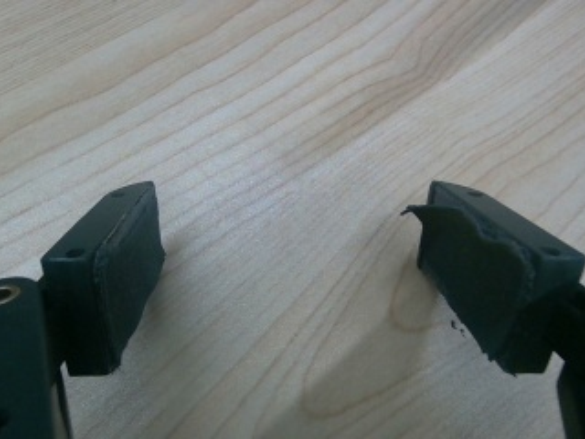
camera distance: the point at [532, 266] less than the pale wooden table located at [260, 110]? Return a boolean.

true

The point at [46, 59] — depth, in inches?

5.2 inches

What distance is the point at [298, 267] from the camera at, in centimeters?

10.9 centimeters

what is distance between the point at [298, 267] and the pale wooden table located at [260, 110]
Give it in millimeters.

54 millimeters

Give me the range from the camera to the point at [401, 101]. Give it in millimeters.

135 millimeters

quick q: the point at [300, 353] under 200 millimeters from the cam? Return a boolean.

true

